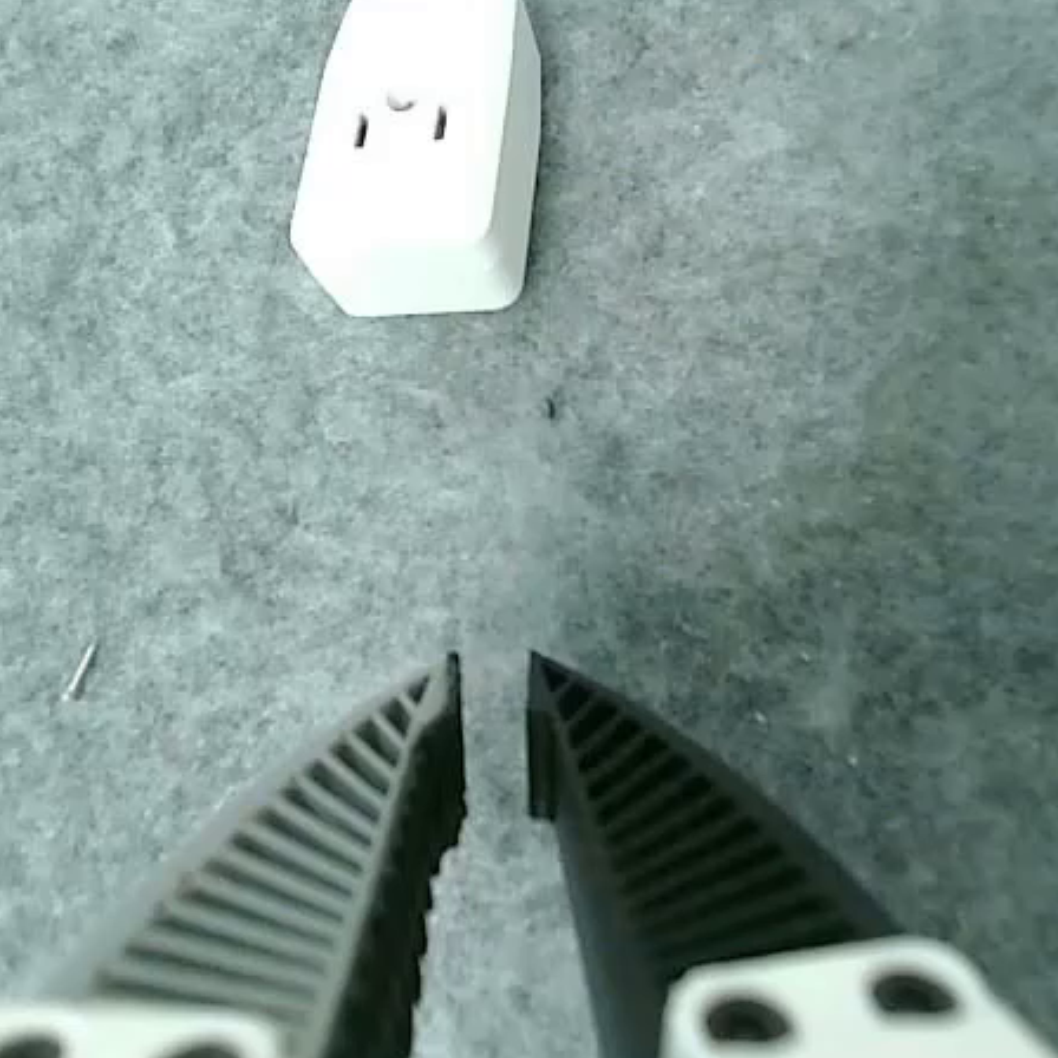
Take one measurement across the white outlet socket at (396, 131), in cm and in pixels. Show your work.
True size ≈ 3.3 cm
Edges: (312, 121), (540, 148)
Size in the image = √((540 − 312)² + (148 − 121)²) = 230 px
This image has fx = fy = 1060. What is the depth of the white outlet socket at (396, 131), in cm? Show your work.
Distance = focal length × true size ÷ size in the image = 1060 × 3.3 ÷ 230 = 15.2 cm
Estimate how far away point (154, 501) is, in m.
0.172
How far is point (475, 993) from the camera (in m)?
0.144
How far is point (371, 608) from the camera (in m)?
0.159
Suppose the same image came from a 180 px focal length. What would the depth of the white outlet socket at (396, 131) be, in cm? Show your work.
Distance = focal length × true size ÷ size in the image = 180 × 3.3 ÷ 230 = 2.6 cm
